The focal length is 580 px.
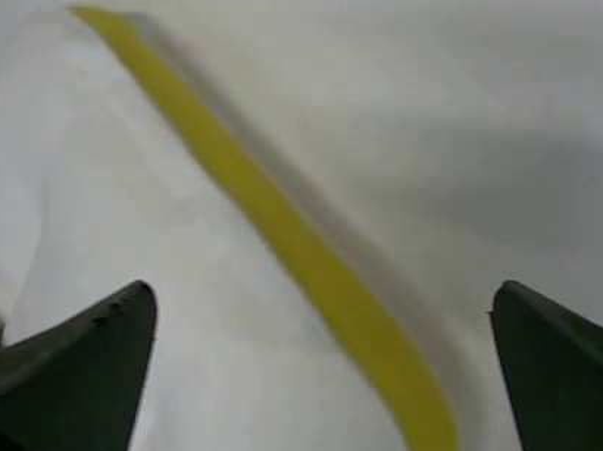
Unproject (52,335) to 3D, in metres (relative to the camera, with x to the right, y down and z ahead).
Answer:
(-0.045, 0.020, 0.108)

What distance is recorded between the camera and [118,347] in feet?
0.409

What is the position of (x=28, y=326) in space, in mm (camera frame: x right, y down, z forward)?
(-149, 55, 326)

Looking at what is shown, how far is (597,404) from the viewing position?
0.295 feet

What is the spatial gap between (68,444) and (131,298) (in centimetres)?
3.8

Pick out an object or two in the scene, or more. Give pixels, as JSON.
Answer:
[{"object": "yellow side band", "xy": [296, 260]}]

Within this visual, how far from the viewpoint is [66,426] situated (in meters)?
0.101

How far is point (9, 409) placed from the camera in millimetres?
83

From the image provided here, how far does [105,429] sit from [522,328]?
8.9 cm

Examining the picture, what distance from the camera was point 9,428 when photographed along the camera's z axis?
0.084 m

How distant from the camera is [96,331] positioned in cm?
11.3

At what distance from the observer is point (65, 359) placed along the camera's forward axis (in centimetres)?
10.1

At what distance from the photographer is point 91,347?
0.111 metres
